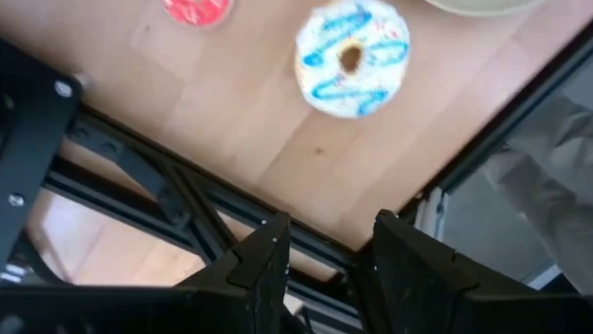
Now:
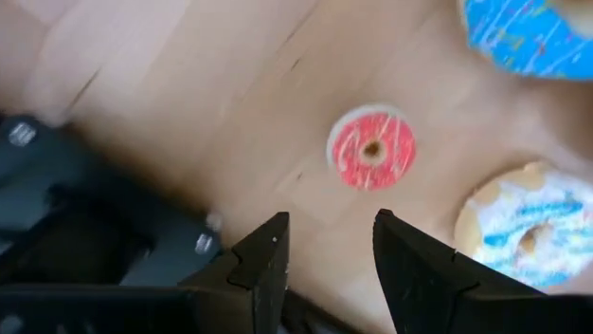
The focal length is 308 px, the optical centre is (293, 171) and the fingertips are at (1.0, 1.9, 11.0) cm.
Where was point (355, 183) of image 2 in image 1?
[183, 19]
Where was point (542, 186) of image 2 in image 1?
[338, 2]
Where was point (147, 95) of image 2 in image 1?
out of view
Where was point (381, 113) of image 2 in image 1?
out of view
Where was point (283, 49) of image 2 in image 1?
out of view
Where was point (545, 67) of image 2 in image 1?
out of view
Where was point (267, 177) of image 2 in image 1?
[118, 32]
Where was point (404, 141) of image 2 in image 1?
out of view
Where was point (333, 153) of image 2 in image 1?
out of view
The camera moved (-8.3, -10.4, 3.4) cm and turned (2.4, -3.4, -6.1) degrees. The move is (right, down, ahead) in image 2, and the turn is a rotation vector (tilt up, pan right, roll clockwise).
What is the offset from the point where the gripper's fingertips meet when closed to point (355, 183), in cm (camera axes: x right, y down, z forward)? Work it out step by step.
Match in image 1: (183, 19)
Lens distortion: small
Corrected for the turn = (183, 19) rotated by (-2.4, 3.4, 6.1) degrees = (220, 28)
Disparity in y = 28 - 183 = -155 px
Pixels from centre = 28 - 171 = -143 px
Depth = (focal length * move down - pixels from centre * move ahead) / disparity = (308 * (-10.4) - (-143) * 3.4) / (-155) = (-3203.2 - (-486.2)) / (-155) = -2717 / (-155) = 17.5 cm
Right of the camera = (x - centre x) * depth / focal length = (355 - 293) * 17.5 / 308 = 3.5 cm
Down from the camera = (y - centre y) * depth / focal length = (183 - 171) * 17.5 / 308 = 0.7 cm
Offset = (right, down, depth) - fingertips = (3.5, 0.7, 17.5) - (1.0, 1.9, 11.0) = (2.5, -1.2, 6.5) cm
If I closed now, would that point be between the fingertips? no
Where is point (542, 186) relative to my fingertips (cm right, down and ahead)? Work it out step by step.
Match in image 1: (338, 2)
Lens distortion: small
Corrected for the turn = (338, 2) rotated by (-2.4, 3.4, 6.1) degrees = (373, 23)
Disparity in x = 373 - 542 = -169 px
Pixels from centre = 373 - 293 = 80 px
Depth = (focal length * move right - pixels from centre * move ahead) / disparity = (308 * (-8.3) - 80 * 3.4) / (-169) = (-2556.4 - 272) / (-169) = -2828.4 / (-169) = 16.7 cm
Right of the camera ≈ 13.7 cm
Down from the camera ≈ 0.8 cm
Offset = (right, down, depth) - fingertips = (13.7, 0.8, 16.7) - (1.0, 1.9, 11.0) = (12.7, -1.1, 5.7) cm
If I closed now, would that point be between the fingertips? no
